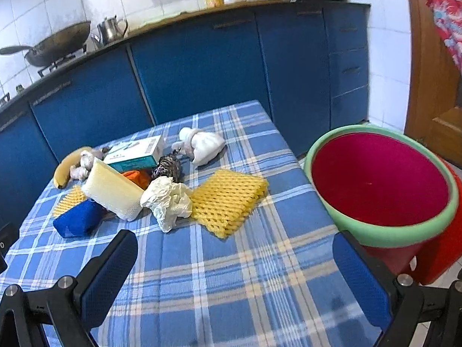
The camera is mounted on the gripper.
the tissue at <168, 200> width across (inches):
1.9
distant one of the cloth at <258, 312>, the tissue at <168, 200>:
tissue
